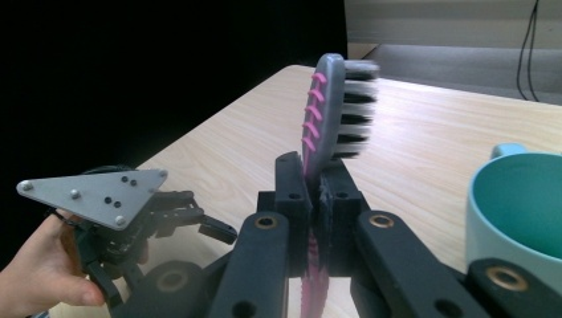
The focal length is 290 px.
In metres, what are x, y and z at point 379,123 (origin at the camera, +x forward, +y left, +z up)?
(0.436, -0.150, 0.053)

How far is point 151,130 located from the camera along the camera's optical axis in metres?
0.94

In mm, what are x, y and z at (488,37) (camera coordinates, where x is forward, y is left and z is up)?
(1236, -899, 523)

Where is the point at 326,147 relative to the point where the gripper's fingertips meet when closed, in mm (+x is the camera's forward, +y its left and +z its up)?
(-27, -5, 10)

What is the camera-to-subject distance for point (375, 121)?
445mm

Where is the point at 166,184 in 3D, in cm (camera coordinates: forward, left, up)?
(48.1, 19.1, -4.4)

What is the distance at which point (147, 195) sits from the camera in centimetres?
22.2

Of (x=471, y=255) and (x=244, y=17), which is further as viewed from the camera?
(x=244, y=17)

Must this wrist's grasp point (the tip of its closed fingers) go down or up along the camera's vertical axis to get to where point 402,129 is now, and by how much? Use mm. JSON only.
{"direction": "up", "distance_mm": 49}

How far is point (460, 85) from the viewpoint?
1511 millimetres

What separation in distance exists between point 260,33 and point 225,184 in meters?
0.86

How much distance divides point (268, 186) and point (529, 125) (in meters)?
0.34

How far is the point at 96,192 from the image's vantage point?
205mm

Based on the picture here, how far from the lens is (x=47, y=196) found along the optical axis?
0.19 metres

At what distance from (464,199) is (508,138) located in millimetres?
114

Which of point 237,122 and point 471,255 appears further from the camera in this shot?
point 237,122

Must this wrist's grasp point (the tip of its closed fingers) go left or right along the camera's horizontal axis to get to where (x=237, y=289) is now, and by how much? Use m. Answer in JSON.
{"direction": "left", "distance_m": 0.016}

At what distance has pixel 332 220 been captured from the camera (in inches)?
3.01

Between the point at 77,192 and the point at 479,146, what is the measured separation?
1.355ft

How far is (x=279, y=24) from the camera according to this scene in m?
1.16

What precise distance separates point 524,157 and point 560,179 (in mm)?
27

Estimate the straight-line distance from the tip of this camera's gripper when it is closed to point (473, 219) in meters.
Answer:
0.14

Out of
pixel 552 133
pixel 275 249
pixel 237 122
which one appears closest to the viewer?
pixel 275 249

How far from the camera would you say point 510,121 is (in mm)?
365

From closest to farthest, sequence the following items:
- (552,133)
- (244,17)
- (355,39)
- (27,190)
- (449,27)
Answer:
1. (27,190)
2. (552,133)
3. (244,17)
4. (449,27)
5. (355,39)

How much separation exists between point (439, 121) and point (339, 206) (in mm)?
394

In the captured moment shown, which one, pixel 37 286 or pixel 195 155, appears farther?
pixel 195 155
